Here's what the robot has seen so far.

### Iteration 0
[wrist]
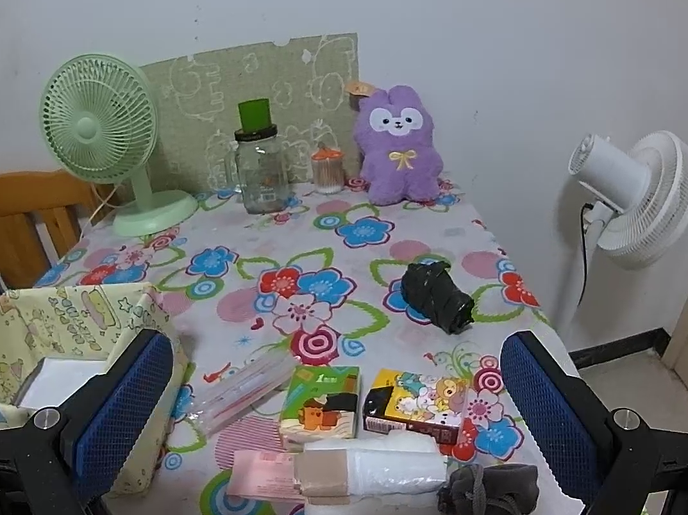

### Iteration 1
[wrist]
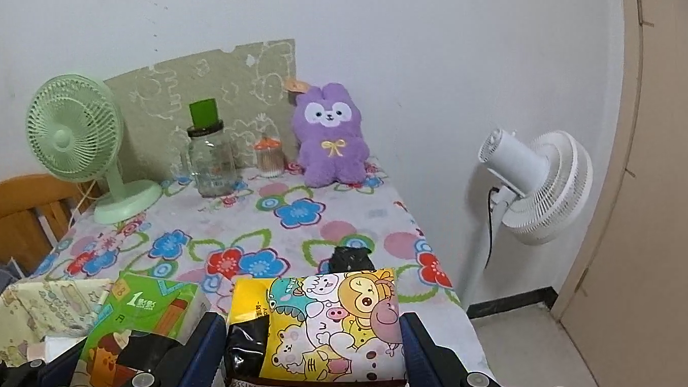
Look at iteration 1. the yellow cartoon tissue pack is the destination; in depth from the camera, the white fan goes closer
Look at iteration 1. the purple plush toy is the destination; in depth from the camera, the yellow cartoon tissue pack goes farther
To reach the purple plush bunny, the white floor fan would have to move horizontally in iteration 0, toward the left.
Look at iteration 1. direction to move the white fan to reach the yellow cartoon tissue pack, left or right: left
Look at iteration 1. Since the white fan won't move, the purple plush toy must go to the right in the image to meet it.
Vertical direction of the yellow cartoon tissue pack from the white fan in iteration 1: down
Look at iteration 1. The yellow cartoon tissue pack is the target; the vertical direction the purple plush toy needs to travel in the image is down.
